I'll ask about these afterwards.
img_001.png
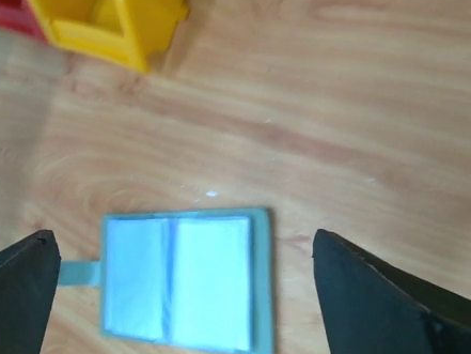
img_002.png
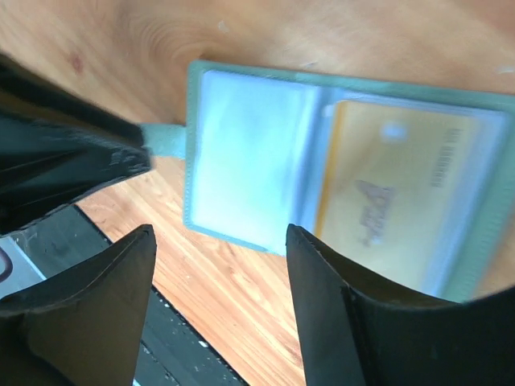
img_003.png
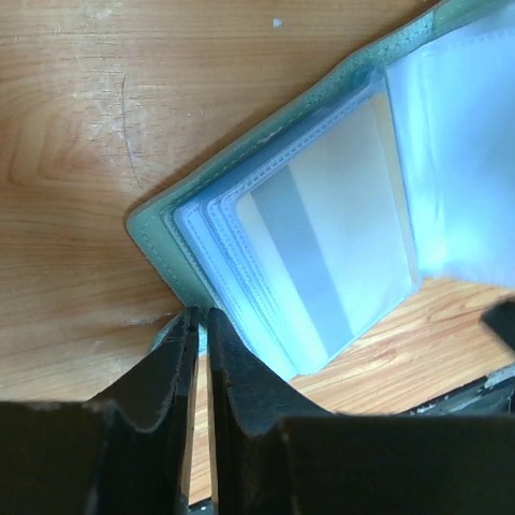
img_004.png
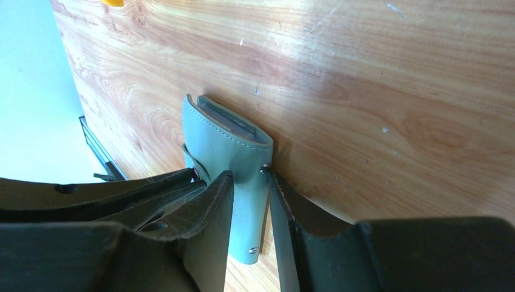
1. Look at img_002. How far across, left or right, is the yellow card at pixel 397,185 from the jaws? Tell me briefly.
0.079 m to the right to line up with the yellow card at pixel 397,185.
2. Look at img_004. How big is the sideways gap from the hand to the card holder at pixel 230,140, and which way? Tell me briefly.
Should be 0.012 m to the left.
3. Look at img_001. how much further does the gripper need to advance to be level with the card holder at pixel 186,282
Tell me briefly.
Approximately 0.084 m.
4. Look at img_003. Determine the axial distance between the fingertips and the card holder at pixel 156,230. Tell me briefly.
That'd be 0.006 m.
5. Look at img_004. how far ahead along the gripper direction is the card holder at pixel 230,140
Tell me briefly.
Estimated 0.010 m.
